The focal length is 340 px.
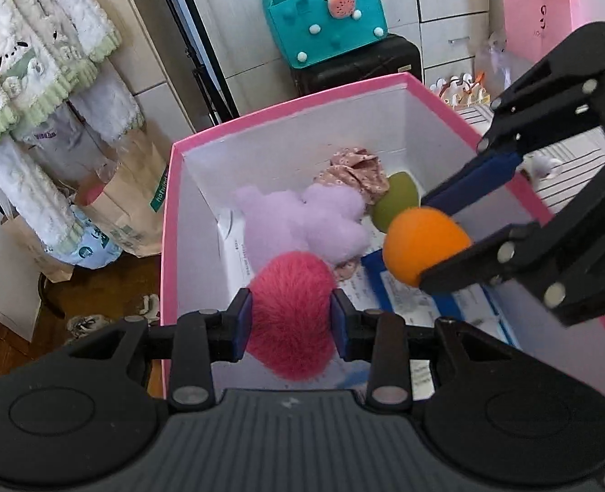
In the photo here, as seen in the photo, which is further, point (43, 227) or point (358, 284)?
point (43, 227)

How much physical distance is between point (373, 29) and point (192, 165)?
2.377 ft

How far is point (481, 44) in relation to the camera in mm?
974

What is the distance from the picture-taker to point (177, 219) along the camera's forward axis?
20.3 centimetres

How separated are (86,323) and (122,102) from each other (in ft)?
2.470

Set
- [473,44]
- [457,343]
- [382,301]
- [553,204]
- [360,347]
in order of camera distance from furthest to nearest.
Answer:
1. [473,44]
2. [553,204]
3. [382,301]
4. [360,347]
5. [457,343]

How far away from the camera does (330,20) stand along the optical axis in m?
0.675

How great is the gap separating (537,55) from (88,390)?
1.150 m

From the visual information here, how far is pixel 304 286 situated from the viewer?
14.8cm

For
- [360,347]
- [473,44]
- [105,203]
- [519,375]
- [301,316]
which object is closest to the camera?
[519,375]

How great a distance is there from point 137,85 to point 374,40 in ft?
2.407

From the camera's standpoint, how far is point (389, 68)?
769mm

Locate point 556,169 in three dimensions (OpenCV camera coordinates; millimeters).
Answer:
(266, -72, 275)

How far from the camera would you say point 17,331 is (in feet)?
2.848

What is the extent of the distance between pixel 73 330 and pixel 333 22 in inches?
49.62

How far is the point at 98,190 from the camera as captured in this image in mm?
814

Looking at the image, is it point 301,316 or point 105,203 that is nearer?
point 301,316

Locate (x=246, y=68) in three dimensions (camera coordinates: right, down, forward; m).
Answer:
(-0.158, -0.510, 0.875)

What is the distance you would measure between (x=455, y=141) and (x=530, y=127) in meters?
0.093

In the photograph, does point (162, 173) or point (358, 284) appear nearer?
point (358, 284)

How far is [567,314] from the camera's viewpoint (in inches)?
2.96

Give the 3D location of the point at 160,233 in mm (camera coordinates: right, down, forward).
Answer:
(-414, -32, 936)

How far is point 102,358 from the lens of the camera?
0.075 metres
